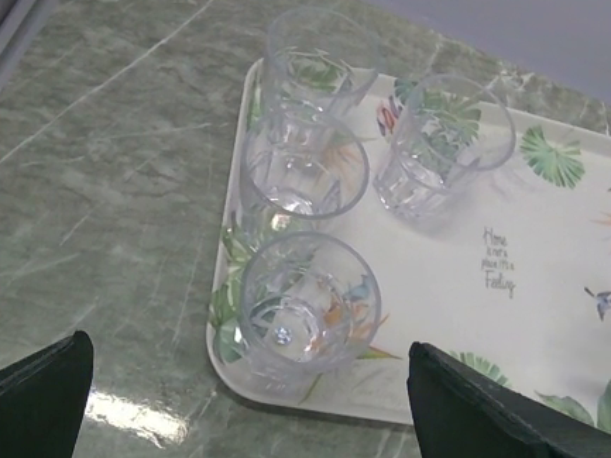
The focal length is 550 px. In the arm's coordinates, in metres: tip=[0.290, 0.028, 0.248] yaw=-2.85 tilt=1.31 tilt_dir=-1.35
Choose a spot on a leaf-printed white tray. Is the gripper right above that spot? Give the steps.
Leaf-printed white tray: pixel (518, 286)
Going straight down, the gripper lands at: (174, 456)
Offset right in the picture ≈ 0.272 m
Offset up in the picture ≈ 0.146 m
Picture right, in the arm's axes = (cos(yaw), sin(yaw)) = (cos(-2.85), sin(-2.85)) = (-0.958, -0.287)
Picture up, in the arm's axes = (-sin(yaw), cos(yaw)) = (0.287, -0.958)
Move = offset right × picture right + offset up × picture up = 0.272 × (-0.958, -0.287) + 0.146 × (0.287, -0.958) = (-0.219, -0.218) m
Goal = tip + move = (0.290, 0.028) + (-0.219, -0.218) = (0.071, -0.190) m
Length of the move = √((-0.219)² + (-0.218)²) = 0.309 m
Lined up (within 0.02 m)? 0.309 ≥ 0.02, so no
